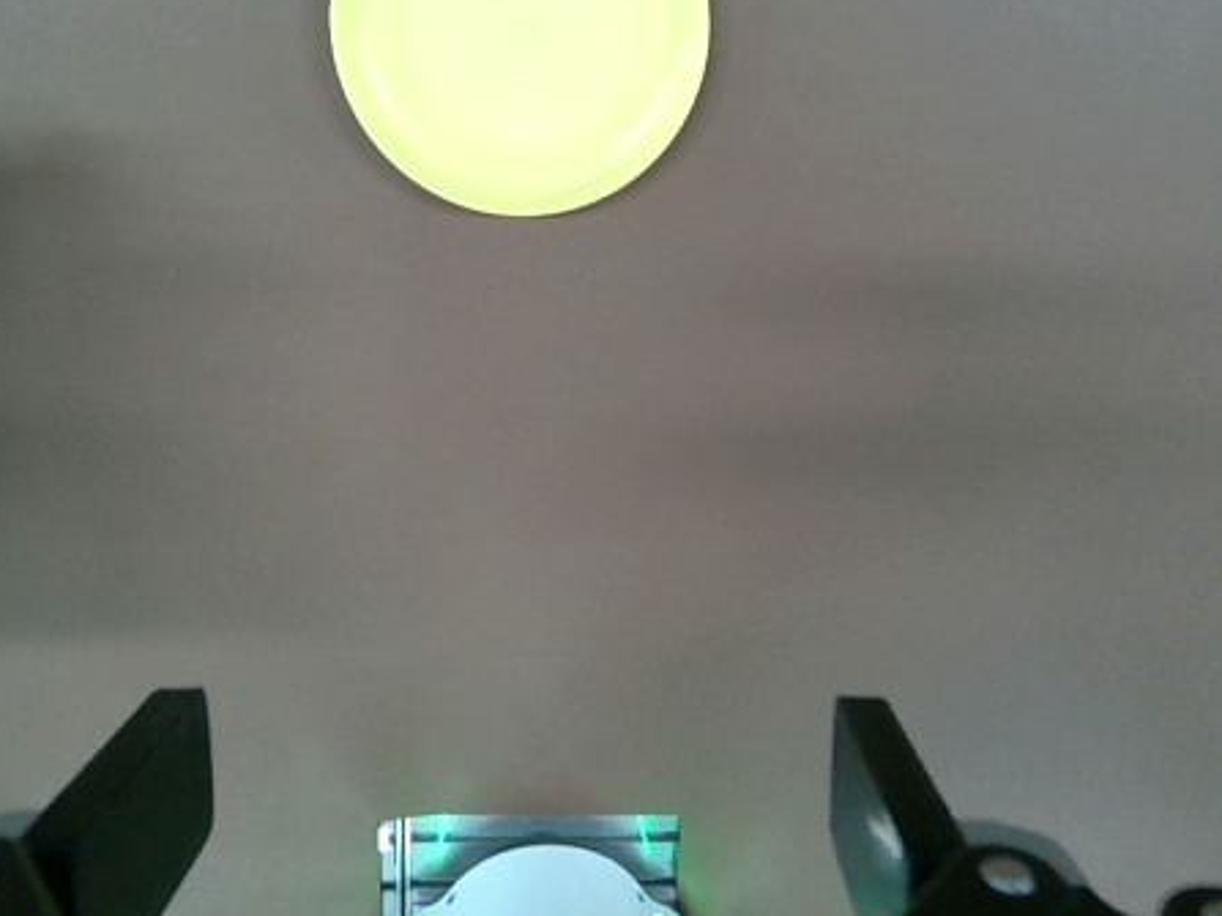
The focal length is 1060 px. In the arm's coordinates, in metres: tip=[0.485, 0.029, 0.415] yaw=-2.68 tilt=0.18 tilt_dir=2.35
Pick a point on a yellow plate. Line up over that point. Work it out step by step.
Yellow plate: pixel (520, 12)
Going straight down, the gripper lands at: (528, 230)
Error right in the image ≈ -0.001 m
Error up in the image ≈ 0.111 m
Image right, in the arm's axes = (cos(yaw), sin(yaw)) = (cos(-2.68), sin(-2.68)) = (-0.895, -0.445)
Image up, in the arm's axes = (-sin(yaw), cos(yaw)) = (0.445, -0.895)
Move = error right * image right + error up * image up = -0.001 * (-0.895, -0.445) + 0.111 * (0.445, -0.895) = (0.050, -0.099) m
Target = tip + move = (0.485, 0.029) + (0.050, -0.099) = (0.535, -0.070) m
Length of the move = sqrt(0.050^2 + (-0.099)^2) = 0.111 m
Lined up before moving (within 0.02 m)? 0.111 >= 0.02, so no
